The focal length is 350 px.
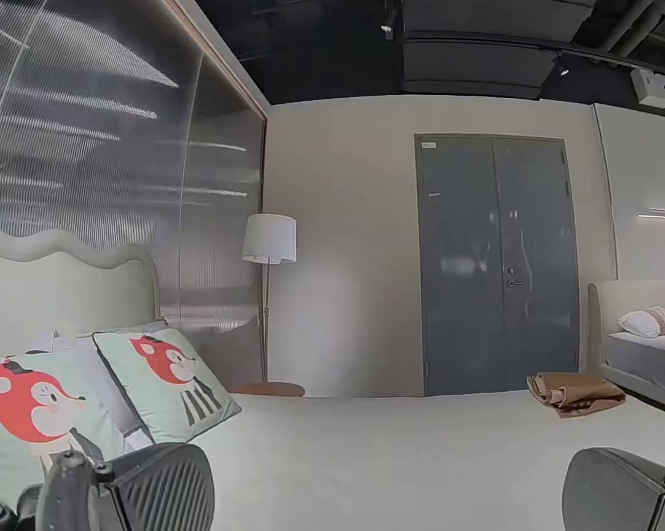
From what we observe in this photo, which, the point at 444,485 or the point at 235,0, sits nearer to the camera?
the point at 444,485

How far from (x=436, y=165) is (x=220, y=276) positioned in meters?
2.011

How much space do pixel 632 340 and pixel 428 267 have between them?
1.784 meters

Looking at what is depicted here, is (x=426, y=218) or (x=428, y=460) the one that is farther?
(x=426, y=218)

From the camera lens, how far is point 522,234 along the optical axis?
272.4 centimetres

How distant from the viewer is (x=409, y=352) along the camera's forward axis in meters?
2.815

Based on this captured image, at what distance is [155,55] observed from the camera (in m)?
1.574

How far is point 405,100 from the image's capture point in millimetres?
3011

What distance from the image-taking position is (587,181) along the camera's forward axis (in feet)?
8.599

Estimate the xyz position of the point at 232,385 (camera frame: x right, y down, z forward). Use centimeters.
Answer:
(-73.6, 83.8, 235.0)

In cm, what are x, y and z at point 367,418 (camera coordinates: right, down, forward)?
(10.3, 50.4, 107.2)

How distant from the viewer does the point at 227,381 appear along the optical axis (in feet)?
7.518

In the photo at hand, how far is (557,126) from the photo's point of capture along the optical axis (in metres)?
2.714

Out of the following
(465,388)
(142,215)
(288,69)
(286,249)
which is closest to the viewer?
(142,215)

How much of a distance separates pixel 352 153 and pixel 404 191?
1.933 ft

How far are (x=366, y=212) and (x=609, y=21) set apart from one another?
3264mm

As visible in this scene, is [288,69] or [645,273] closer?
[645,273]

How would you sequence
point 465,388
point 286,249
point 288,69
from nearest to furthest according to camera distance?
point 286,249, point 465,388, point 288,69

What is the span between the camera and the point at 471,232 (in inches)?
110.77

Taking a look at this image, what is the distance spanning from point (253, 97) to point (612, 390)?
3.221 m

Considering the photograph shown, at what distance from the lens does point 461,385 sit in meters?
2.739

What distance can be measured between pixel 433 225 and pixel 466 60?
1.457 metres

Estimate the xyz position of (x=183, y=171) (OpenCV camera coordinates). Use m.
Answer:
(-0.902, -0.560, 1.957)
